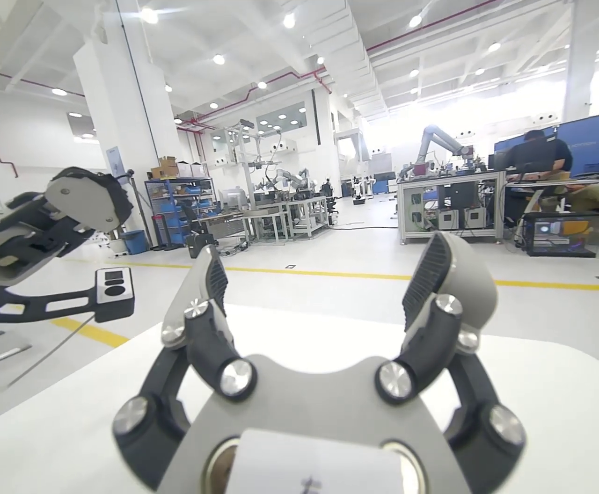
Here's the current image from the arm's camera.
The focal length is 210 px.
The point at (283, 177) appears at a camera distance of 406 cm.
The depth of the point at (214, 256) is 11 cm.
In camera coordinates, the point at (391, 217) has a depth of 504 cm.
